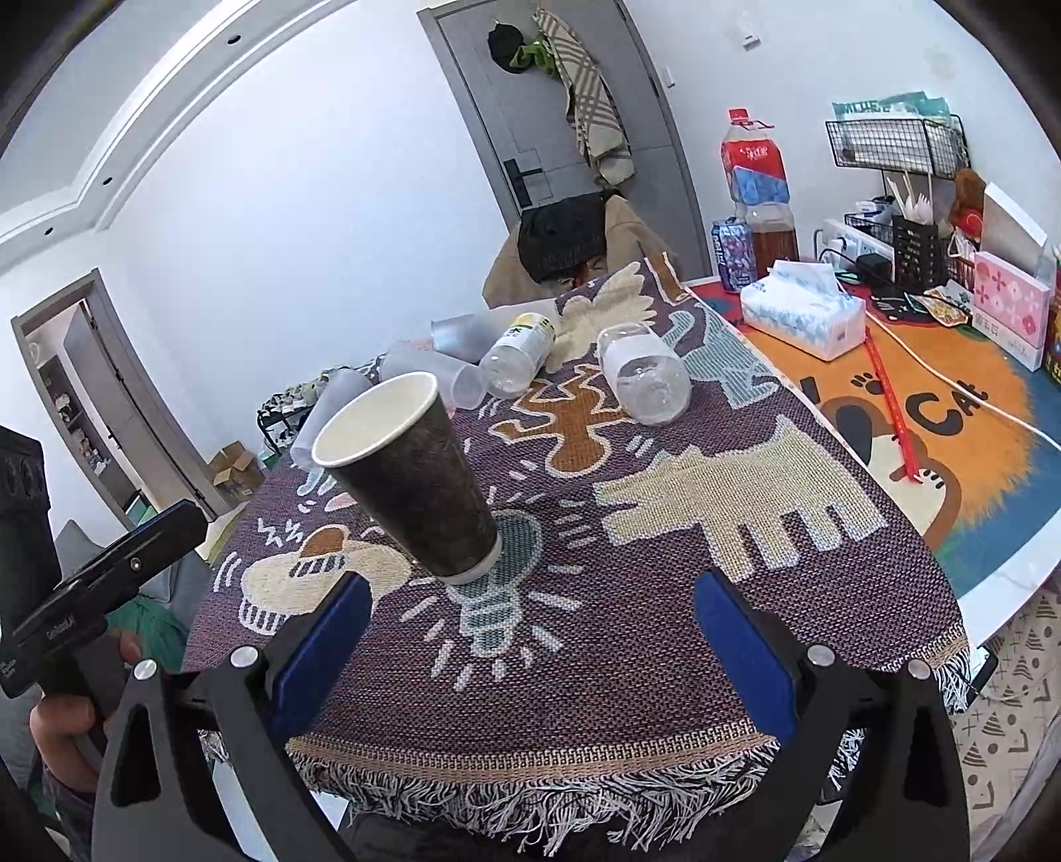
**If the robot grabbed at the view's centre and missed the tissue pack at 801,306, on which side of the tissue pack did that attempt land, left or right?**
left

**Seen from the camera, does reaching the tissue pack from its left put the hand between the bottle at 517,354 and the tissue pack?**
yes

